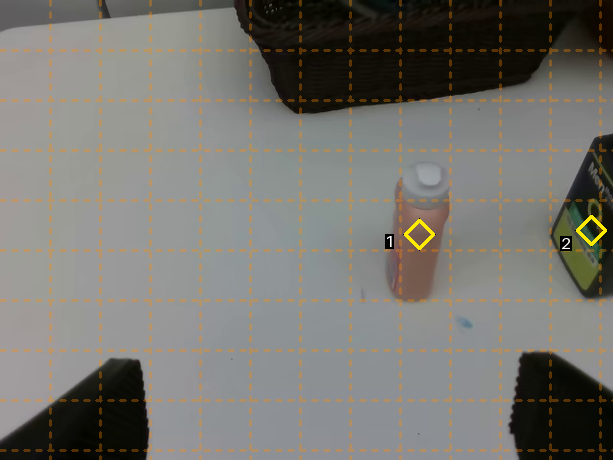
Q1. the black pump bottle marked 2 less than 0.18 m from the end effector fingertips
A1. Nope.

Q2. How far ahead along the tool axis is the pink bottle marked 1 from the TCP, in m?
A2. 0.226 m.

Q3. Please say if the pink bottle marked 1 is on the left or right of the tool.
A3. Right.

